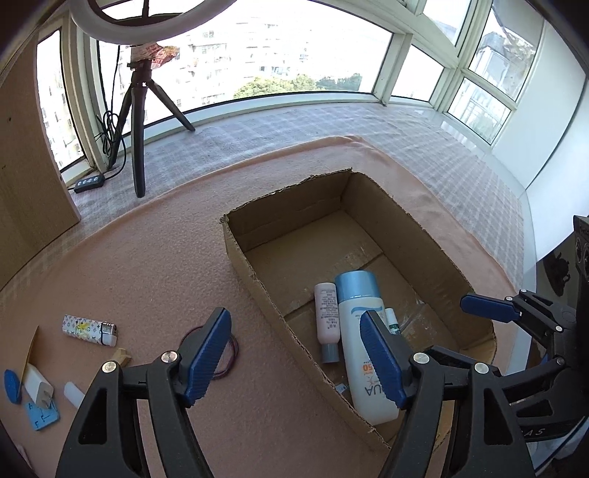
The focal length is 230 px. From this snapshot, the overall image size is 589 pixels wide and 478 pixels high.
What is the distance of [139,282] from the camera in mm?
192

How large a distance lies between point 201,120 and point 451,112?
1.456 m

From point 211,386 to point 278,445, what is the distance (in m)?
0.076

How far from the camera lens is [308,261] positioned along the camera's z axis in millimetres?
235

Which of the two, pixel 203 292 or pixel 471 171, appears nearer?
pixel 203 292

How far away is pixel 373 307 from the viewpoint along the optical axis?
185mm

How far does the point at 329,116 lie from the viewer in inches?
19.32

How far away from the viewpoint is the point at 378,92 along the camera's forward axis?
2.141 feet

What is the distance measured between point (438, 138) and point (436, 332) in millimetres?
724

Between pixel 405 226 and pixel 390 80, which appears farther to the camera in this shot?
pixel 390 80

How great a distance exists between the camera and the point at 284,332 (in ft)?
0.504

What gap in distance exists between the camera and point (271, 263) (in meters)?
0.226

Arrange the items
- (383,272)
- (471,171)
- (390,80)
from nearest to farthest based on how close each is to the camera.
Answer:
(383,272), (471,171), (390,80)

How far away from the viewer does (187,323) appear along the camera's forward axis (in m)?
0.182

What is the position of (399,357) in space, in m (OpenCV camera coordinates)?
(0.040, 0.041, 0.074)

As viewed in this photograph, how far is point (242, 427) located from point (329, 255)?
7.54 inches

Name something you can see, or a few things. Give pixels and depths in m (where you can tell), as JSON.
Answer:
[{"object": "box", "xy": [239, 265]}, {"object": "dark red hair tie", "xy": [225, 353]}, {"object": "blue card", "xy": [42, 416]}, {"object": "patterned lighter", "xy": [90, 330]}, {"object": "black tripod", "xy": [138, 121], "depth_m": 0.210}, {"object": "sunscreen bottle", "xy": [354, 337], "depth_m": 0.171}]

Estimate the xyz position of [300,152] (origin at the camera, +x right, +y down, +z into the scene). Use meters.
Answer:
(0.008, -0.165, 0.356)
